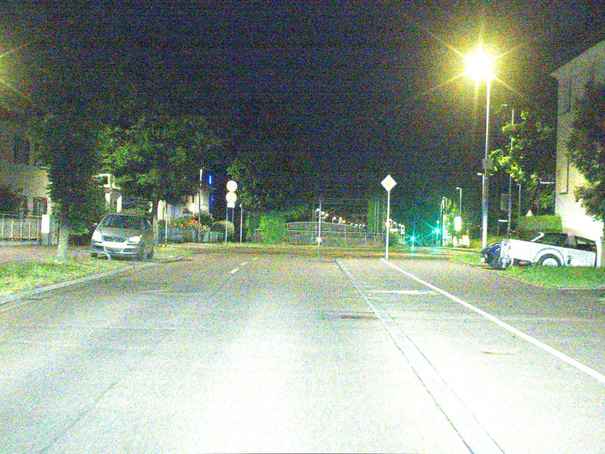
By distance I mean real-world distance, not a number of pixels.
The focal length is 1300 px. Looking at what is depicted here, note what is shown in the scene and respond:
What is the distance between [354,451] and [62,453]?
6.32ft

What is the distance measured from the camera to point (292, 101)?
77.0 m

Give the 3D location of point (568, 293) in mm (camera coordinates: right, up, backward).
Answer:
(5319, -1319, -25868)

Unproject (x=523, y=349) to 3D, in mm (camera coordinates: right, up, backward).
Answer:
(2561, -1407, -15042)

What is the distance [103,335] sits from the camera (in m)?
15.7

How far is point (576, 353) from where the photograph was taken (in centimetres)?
1448

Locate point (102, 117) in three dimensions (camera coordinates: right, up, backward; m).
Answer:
(-4.52, 2.46, -29.29)

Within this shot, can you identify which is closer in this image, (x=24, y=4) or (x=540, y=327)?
(x=540, y=327)

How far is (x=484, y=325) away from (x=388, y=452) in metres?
9.80

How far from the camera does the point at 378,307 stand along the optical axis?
21.7 metres

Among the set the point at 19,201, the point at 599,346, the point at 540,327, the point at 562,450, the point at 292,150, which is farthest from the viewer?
the point at 292,150

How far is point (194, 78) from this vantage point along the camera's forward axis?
56.7m

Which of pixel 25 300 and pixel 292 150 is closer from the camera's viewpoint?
pixel 25 300

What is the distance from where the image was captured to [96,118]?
29.2 metres

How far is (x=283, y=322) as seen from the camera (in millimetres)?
18214

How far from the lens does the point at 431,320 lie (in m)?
18.9

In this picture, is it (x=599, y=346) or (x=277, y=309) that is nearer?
(x=599, y=346)

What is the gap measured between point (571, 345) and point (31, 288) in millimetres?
9920

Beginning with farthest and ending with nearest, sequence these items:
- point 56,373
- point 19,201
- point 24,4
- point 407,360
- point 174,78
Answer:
1. point 19,201
2. point 174,78
3. point 24,4
4. point 407,360
5. point 56,373

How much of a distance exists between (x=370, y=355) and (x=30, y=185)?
53.6 m

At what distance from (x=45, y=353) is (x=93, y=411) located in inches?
158

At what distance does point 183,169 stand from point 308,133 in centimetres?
2939

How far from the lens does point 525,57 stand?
6459cm
